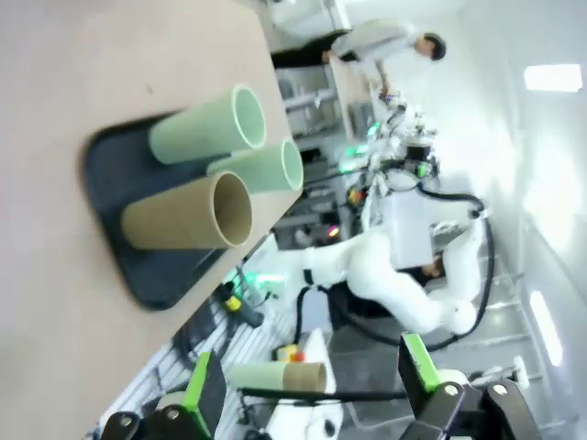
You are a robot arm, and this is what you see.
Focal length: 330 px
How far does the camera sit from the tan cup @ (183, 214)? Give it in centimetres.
34.7 centimetres
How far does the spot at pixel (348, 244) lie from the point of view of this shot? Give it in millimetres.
944 millimetres
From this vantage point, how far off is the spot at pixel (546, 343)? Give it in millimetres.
2505 millimetres
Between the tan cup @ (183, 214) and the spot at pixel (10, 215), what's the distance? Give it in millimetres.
195 millimetres
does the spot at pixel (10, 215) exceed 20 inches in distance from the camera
no
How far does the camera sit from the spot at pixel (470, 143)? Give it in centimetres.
419.4 centimetres
